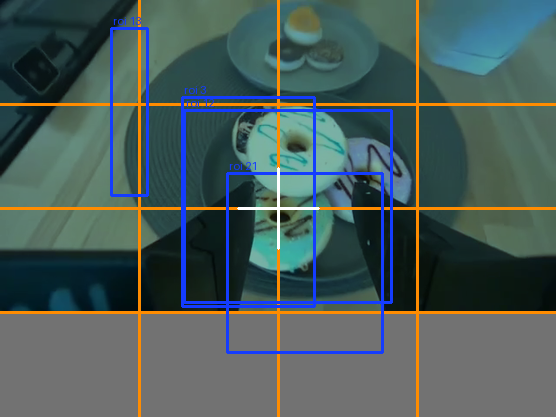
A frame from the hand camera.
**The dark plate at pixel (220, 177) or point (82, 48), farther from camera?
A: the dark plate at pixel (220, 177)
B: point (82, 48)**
B: point (82, 48)

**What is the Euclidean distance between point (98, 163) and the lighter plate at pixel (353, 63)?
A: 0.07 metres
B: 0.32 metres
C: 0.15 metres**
B: 0.32 metres

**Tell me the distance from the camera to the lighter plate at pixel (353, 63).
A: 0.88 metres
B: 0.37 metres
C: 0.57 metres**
B: 0.37 metres

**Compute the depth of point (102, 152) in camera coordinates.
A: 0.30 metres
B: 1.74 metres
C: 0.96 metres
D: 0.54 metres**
A: 0.30 metres

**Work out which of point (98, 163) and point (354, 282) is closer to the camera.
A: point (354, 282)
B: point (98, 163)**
A: point (354, 282)

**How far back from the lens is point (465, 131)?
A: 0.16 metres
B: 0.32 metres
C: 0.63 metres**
B: 0.32 metres

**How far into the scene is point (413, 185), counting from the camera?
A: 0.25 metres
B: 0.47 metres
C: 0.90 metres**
A: 0.25 metres

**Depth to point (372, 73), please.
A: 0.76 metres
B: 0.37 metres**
B: 0.37 metres

